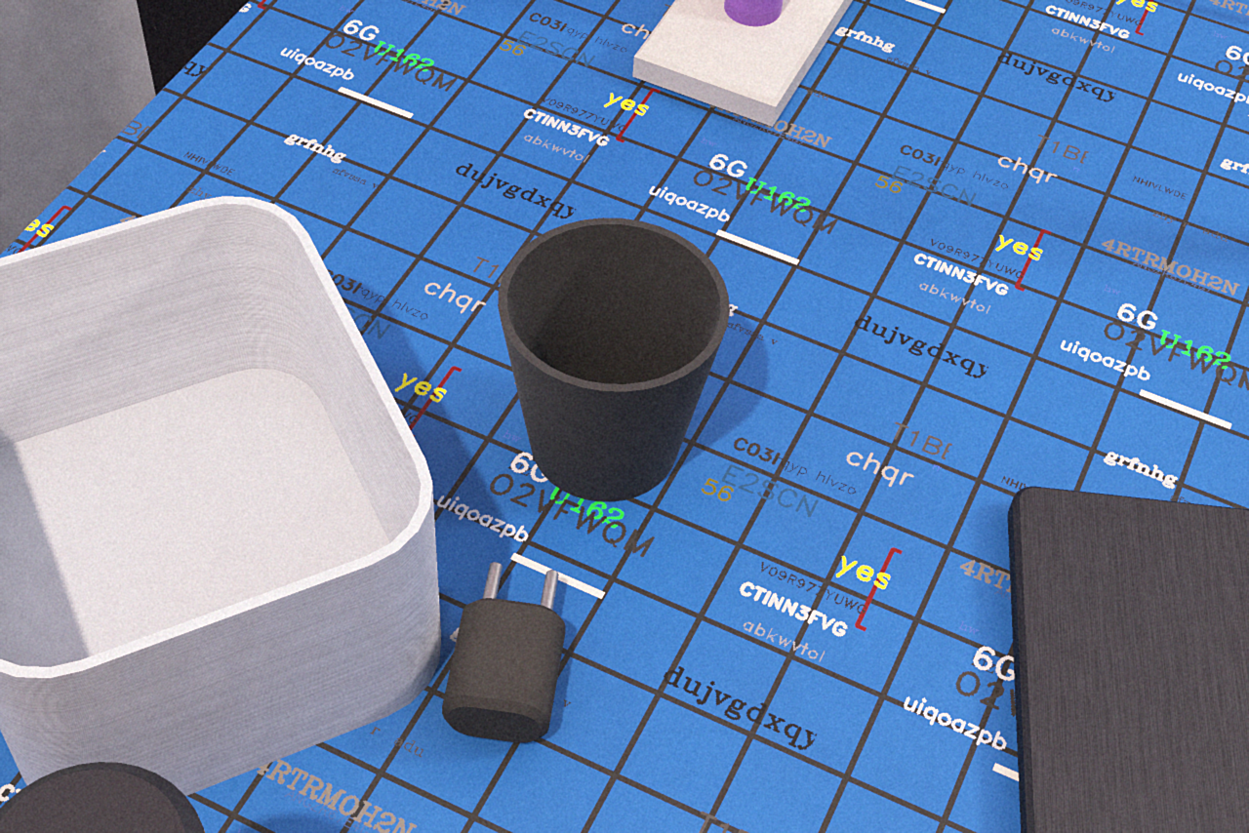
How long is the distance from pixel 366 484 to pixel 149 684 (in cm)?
13.5

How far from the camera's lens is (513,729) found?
0.56 metres

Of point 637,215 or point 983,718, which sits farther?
point 637,215

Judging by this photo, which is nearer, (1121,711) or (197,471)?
(1121,711)

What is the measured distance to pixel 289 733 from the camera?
1.827ft

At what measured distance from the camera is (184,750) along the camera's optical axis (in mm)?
537

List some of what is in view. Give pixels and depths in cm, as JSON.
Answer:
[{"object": "bin", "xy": [199, 497], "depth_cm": 62.2}]

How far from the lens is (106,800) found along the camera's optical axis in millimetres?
411

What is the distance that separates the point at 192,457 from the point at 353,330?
107mm

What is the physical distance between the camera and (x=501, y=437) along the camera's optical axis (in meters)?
0.65

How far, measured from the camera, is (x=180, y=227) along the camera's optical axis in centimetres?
59.3

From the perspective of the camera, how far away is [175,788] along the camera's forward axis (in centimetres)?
41.7

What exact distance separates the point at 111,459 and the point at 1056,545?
1.079 feet

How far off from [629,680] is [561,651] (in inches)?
1.06

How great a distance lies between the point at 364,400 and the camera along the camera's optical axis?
572 millimetres

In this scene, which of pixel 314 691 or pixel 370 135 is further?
pixel 370 135

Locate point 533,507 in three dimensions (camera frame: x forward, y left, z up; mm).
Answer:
(630, 32, -32)

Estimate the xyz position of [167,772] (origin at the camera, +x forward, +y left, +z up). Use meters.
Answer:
(0.541, 0.137, -0.107)
